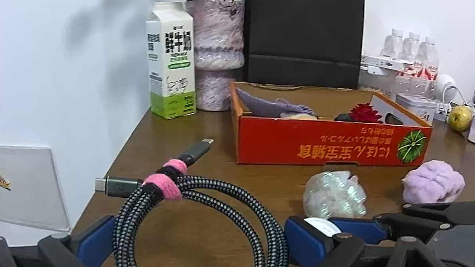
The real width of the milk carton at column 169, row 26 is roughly 0.09 m.
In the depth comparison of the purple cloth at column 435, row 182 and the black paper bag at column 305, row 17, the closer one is the purple cloth.
